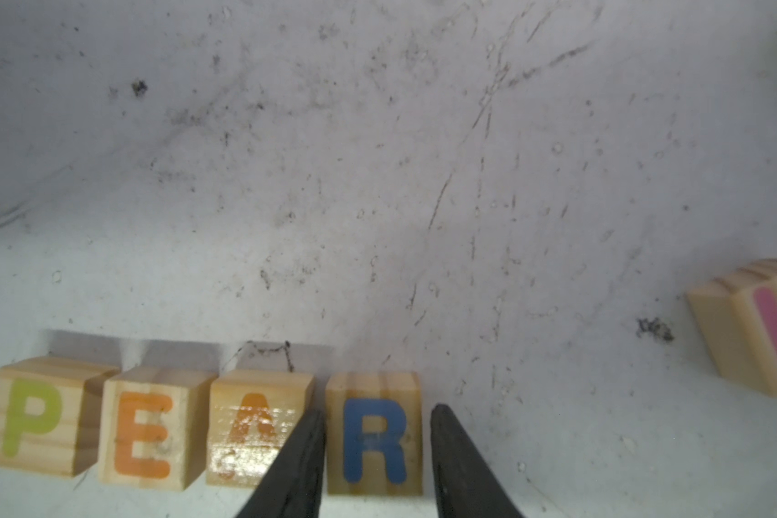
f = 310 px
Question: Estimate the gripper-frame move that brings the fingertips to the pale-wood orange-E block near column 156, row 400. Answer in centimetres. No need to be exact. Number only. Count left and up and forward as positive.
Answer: [7, 0, 0]

